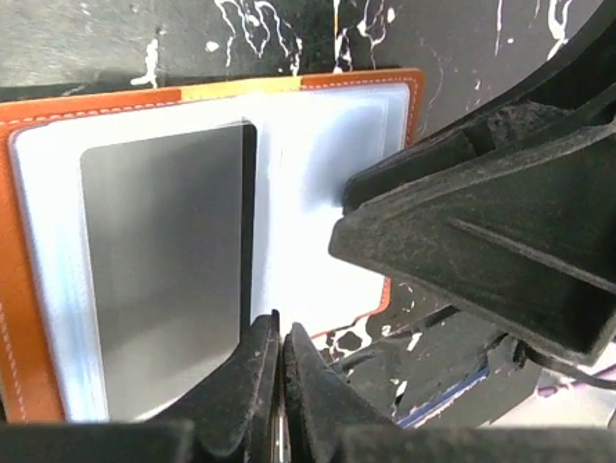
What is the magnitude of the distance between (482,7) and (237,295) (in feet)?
0.492

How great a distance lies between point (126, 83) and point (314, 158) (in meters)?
0.068

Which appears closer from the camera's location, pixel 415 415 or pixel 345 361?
pixel 345 361

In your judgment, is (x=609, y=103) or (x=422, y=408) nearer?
(x=609, y=103)

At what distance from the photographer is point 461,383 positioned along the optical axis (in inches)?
13.71

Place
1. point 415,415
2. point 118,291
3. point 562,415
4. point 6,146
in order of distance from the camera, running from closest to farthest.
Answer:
point 6,146 < point 118,291 < point 415,415 < point 562,415

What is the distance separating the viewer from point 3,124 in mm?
119

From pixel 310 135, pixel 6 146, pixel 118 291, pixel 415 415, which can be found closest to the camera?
pixel 6 146

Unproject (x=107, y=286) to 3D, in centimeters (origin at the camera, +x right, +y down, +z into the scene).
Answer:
(-5.6, 1.5, 14.7)

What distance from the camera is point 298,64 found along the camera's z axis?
0.174m

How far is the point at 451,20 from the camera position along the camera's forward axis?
0.214 meters

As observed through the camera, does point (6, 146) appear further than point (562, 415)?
No

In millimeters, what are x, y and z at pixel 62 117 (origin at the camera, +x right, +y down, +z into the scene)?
(-58, -27, 128)

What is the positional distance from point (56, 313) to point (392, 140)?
0.129 metres

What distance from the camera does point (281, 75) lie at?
0.172m

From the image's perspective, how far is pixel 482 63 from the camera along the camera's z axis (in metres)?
0.237

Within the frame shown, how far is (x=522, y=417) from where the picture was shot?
450mm

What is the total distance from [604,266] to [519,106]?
0.192ft

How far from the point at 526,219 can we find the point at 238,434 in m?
0.108

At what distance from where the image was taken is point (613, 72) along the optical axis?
0.165 meters

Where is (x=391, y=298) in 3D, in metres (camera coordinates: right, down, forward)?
(0.039, 0.032, 0.256)

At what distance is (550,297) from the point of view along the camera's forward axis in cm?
15.6

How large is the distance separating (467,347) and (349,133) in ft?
0.647
